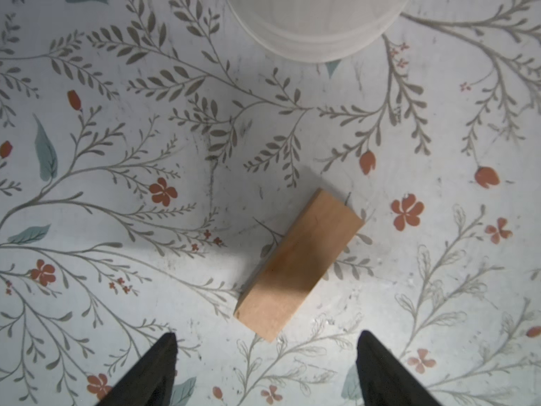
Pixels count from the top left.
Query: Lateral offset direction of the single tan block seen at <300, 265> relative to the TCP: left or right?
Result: right
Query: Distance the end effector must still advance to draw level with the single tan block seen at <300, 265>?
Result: about 1.1 inches
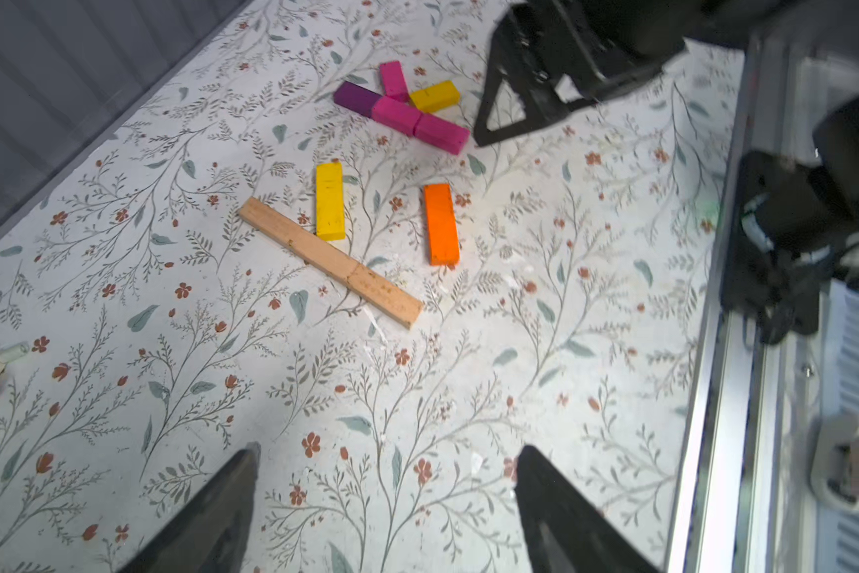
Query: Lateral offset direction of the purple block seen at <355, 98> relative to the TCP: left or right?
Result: left
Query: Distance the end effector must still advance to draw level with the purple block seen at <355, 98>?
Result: about 16.1 inches
